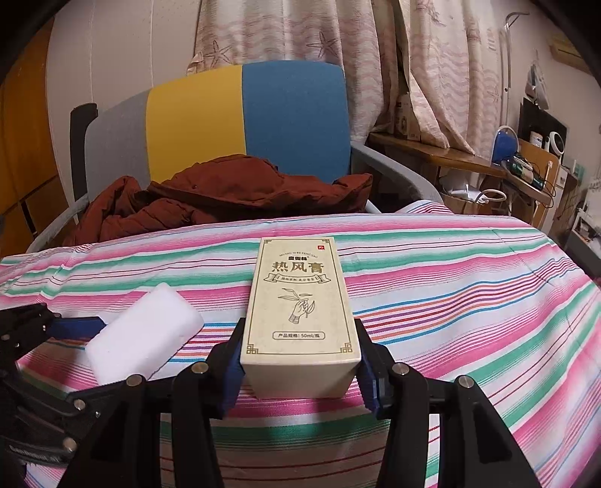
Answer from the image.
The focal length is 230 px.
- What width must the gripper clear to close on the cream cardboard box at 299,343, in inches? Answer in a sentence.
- From the image, the width of the cream cardboard box at 299,343 is estimated at 2.0 inches.
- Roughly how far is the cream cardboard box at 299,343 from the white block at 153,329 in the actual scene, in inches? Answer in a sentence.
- Going straight from the cream cardboard box at 299,343 to the white block at 153,329 covers 4.4 inches.
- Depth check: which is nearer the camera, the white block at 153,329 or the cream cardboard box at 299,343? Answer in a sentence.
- From the camera's viewpoint, the closer of the white block at 153,329 and the cream cardboard box at 299,343 is the cream cardboard box.
